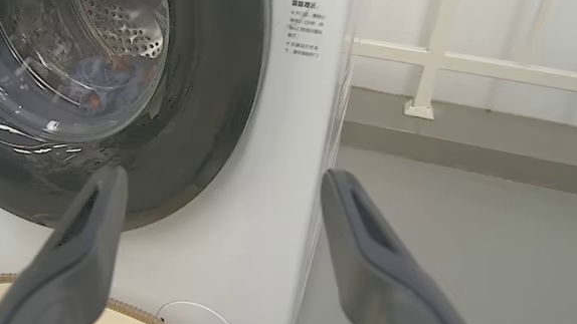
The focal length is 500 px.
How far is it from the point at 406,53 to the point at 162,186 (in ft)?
2.51

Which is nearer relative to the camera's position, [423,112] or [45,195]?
[45,195]

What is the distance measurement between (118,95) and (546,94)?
100.3cm

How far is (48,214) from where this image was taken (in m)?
0.48

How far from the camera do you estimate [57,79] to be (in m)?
0.51

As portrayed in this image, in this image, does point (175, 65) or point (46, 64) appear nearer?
point (175, 65)

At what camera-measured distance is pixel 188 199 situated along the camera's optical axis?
437mm

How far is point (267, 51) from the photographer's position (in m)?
0.39

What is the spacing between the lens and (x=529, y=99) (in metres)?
1.17

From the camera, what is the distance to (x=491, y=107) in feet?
3.93

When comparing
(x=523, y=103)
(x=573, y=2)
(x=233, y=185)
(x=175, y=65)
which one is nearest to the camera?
(x=175, y=65)

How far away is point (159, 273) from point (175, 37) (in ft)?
0.90

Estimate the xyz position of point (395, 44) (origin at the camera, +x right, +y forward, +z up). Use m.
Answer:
(0.227, 1.070, 0.251)

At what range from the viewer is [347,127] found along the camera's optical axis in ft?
3.52

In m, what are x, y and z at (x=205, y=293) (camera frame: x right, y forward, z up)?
(-0.089, 0.539, -0.140)

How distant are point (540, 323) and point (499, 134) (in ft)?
1.47

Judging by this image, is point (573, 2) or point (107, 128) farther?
point (573, 2)

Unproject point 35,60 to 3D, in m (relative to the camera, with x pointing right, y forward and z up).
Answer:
(-0.279, 0.504, 0.111)

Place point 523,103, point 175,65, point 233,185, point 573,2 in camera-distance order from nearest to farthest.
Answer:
point 175,65, point 233,185, point 573,2, point 523,103

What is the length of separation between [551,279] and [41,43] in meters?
0.82

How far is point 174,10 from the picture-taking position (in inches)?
14.85

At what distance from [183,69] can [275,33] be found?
8.2cm

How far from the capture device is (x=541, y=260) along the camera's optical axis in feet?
2.92
